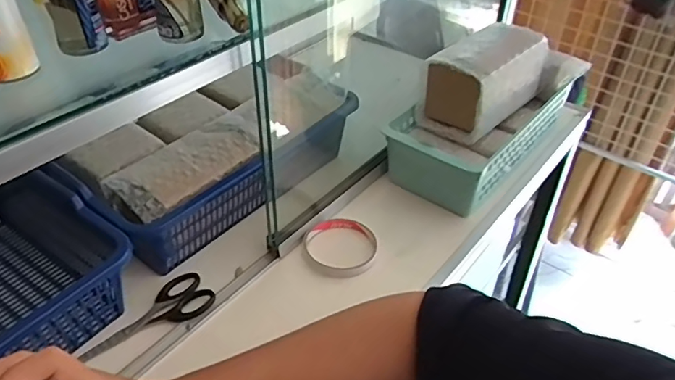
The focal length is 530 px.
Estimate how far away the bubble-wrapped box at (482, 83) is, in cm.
69.9
